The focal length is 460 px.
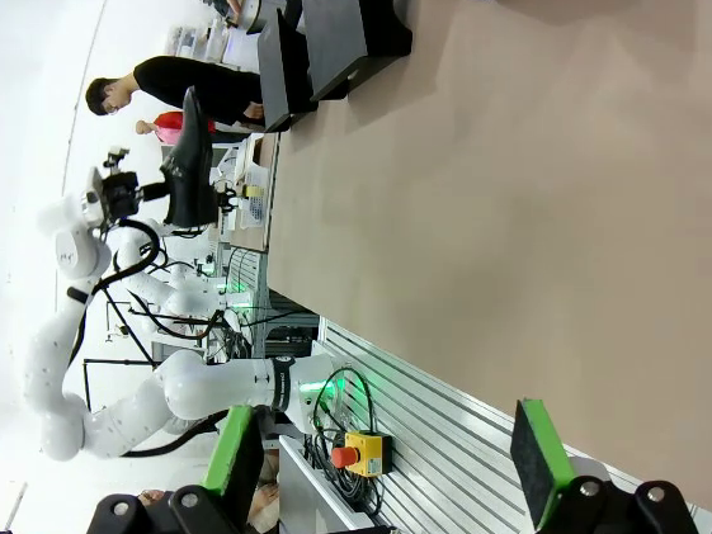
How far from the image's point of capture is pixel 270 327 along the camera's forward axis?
6.644 feet

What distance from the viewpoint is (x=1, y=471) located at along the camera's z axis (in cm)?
289.6

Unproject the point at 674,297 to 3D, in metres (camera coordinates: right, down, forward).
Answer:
(0.187, 0.016, 0.225)

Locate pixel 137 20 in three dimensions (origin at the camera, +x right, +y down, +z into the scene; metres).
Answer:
(-2.697, -3.047, 4.650)

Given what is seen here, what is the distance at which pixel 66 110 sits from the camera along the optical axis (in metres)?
4.24

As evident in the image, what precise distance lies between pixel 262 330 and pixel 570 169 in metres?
1.82

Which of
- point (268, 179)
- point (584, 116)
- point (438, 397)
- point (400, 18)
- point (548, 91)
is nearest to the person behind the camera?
point (584, 116)

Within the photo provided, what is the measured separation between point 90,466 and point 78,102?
3.83m

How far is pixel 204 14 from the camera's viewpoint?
493.9 cm

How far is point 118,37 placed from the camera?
4.55m

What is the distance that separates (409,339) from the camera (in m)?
0.51

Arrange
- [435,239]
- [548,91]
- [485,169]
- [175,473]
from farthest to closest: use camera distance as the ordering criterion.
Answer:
1. [175,473]
2. [435,239]
3. [485,169]
4. [548,91]

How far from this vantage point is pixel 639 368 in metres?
0.24

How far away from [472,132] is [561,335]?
219 mm

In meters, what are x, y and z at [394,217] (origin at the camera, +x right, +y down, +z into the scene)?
(0.047, -0.061, 0.565)

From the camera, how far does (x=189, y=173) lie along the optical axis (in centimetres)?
80.0

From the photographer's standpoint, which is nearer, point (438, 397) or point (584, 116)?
point (584, 116)

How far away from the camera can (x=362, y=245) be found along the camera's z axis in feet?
2.12

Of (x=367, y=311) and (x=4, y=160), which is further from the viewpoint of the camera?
(x=4, y=160)

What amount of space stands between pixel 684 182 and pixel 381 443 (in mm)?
695

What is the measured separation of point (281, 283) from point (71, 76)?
5029 mm

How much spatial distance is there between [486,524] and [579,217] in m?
0.45

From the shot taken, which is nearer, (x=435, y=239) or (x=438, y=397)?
(x=435, y=239)
